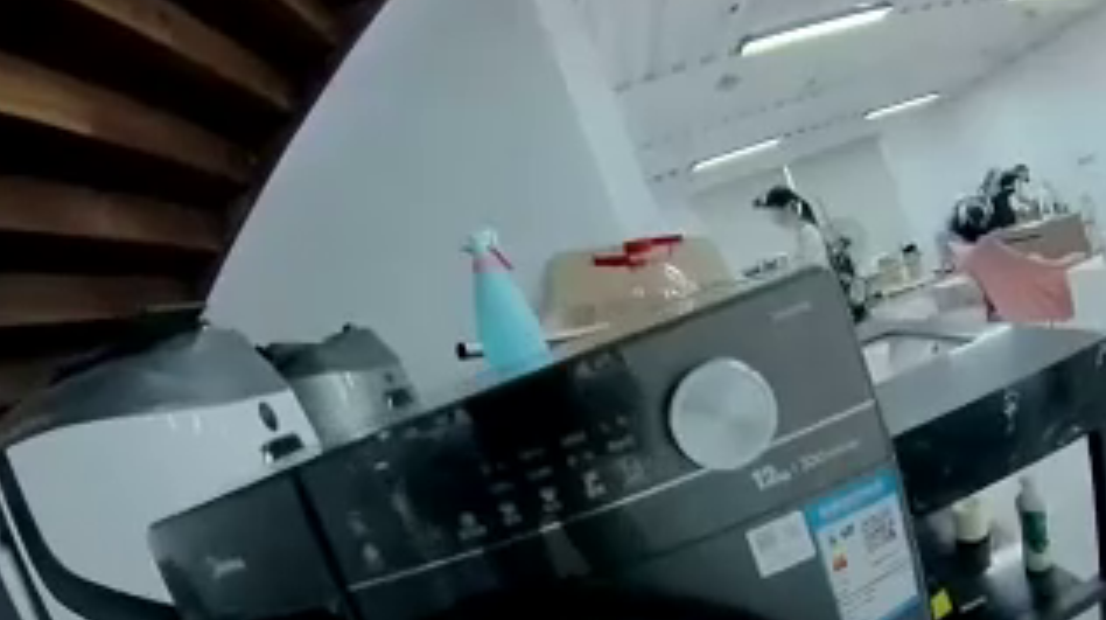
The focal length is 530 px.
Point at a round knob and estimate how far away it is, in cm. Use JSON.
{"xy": [719, 404], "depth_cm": 30.5}
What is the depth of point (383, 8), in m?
1.557
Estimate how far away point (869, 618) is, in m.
0.334
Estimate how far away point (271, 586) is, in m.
0.333
